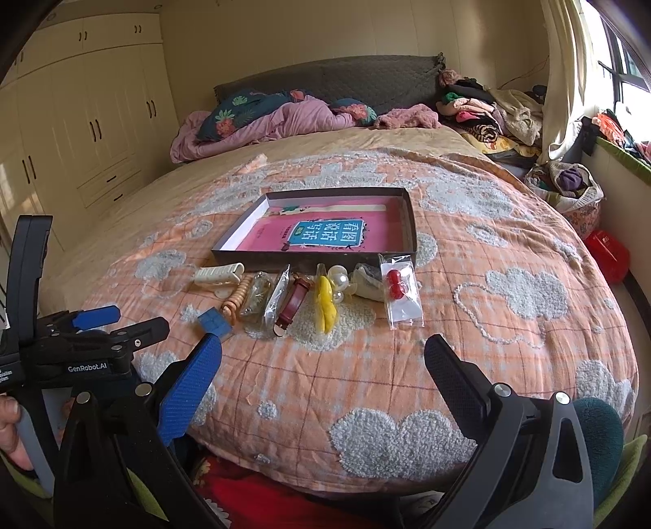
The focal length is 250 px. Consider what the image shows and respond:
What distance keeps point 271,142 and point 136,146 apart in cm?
167.0

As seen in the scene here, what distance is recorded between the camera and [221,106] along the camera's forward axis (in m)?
1.35

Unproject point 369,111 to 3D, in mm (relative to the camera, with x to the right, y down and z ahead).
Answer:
(308, -1038, 1416)

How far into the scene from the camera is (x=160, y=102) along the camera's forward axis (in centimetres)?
190.8

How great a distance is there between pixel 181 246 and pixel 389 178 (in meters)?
0.53

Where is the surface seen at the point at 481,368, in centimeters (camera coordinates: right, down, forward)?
(16.1, 10.3, 20.2)

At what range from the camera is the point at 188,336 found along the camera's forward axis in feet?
0.95

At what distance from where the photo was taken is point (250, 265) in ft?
1.18

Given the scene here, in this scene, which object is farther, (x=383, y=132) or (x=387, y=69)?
(x=387, y=69)

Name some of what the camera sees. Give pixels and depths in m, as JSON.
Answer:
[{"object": "dark shallow tray", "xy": [411, 220], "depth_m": 0.378}, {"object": "maroon strap", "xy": [294, 303], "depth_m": 0.286}, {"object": "small blue box", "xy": [215, 322], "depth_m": 0.279}]

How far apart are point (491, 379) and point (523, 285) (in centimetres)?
16.0

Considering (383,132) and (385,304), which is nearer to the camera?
(385,304)

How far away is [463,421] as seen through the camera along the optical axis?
0.221 ft

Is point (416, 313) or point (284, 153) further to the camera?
point (284, 153)

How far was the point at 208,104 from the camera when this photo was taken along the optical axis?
2.11m

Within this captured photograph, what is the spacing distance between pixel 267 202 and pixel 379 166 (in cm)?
37.5

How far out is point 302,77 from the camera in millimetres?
1733

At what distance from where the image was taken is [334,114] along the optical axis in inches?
57.65
